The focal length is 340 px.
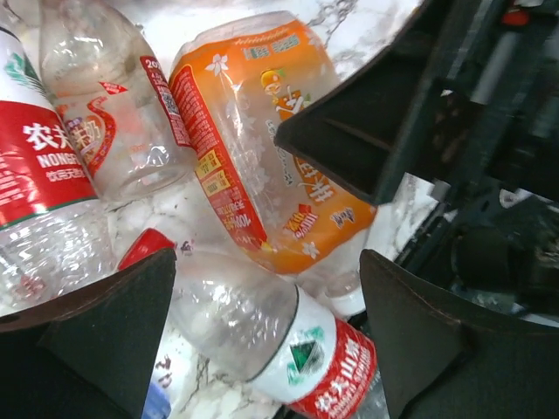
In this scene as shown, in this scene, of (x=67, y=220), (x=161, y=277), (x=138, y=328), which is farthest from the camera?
(x=67, y=220)

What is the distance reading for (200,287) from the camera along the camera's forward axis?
0.231 meters

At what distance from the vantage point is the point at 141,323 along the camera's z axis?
0.373 feet

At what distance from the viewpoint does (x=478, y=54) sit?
0.413 feet

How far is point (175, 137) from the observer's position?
18.7 centimetres

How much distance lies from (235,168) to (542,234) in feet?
0.766

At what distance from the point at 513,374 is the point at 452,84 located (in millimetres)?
100

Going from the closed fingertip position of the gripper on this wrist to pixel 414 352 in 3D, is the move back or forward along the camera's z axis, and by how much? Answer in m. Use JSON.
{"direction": "back", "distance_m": 0.059}

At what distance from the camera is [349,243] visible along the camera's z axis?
0.973 feet

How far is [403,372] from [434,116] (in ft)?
0.312

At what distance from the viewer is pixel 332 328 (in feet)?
0.747

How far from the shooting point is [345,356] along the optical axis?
9.01 inches

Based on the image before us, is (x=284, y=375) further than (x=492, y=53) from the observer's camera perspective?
Yes

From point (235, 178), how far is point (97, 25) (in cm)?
11.3

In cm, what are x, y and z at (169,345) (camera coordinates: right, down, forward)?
(-7.8, 9.0, 23.3)

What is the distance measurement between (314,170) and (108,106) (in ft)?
0.387

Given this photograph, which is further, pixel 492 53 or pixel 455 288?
pixel 455 288

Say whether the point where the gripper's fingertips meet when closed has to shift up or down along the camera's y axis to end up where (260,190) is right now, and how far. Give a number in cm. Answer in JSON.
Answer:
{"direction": "up", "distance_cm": 3.2}

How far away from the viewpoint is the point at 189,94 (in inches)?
7.48

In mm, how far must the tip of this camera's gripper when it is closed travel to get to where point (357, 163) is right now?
60

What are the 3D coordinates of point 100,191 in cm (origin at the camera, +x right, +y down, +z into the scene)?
(-9.7, -1.2, 18.2)

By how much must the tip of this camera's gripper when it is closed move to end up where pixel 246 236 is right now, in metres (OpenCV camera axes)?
(-0.015, -0.005, 0.059)

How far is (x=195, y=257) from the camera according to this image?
24.0 centimetres

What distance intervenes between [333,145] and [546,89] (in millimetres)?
89

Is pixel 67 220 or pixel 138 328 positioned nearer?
pixel 138 328

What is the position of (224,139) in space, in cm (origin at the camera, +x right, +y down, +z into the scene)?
(-3.2, -4.1, 19.0)

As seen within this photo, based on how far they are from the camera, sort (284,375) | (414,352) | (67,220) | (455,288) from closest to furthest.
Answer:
(414,352) → (67,220) → (284,375) → (455,288)
